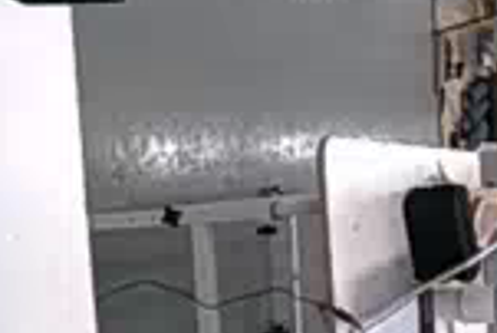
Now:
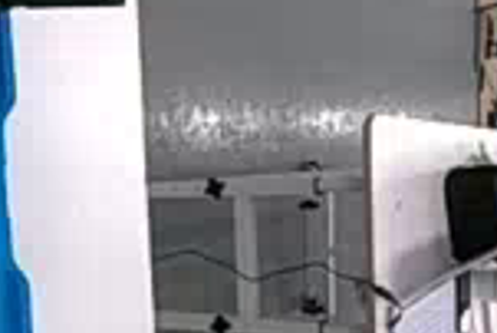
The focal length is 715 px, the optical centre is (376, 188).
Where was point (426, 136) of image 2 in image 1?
[382, 158]
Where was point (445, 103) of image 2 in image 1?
[408, 126]
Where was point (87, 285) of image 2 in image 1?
[25, 318]
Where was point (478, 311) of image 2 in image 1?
[443, 330]
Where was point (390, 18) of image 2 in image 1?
[348, 43]
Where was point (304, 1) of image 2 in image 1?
[260, 29]
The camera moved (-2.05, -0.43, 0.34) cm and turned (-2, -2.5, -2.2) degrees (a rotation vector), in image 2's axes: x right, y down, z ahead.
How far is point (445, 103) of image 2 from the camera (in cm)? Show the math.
Same point in image 1: (408, 126)
Lens distortion: small
With the camera's turn undone = (408, 126) rotated by (2, 2.5, 2.2) degrees = (442, 102)
Parallax in x = 442 − 445 = -3 px, too small to triangulate
Depth by eye ≈ 401.7 cm
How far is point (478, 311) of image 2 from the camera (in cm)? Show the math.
Same point in image 1: (443, 330)
Lens distortion: small
With the camera's turn undone = (443, 330) rotated by (2, 2.5, 2.2) degrees = (469, 308)
Parallax in x = 469 − 478 = -9 px, too small to triangulate
Depth by eye ≈ 172.7 cm
